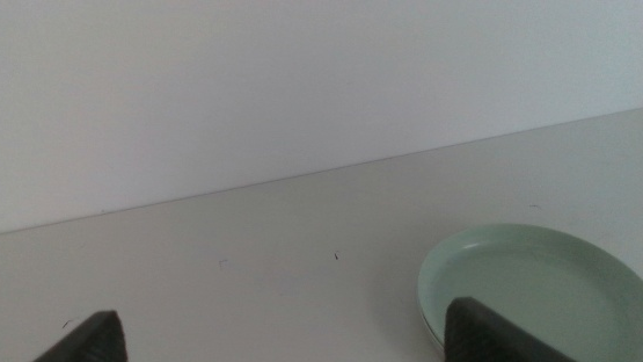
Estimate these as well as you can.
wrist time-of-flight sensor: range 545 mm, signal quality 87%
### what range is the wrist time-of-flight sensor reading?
it's reading 545 mm.

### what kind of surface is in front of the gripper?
it's a plain, pale flat surface with a few small dark marks on it.

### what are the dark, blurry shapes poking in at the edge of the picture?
they look like the gripper's own fingers.

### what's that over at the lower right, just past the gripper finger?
a pale green plate or shallow dish

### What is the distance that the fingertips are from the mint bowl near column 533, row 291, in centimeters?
45 centimeters.

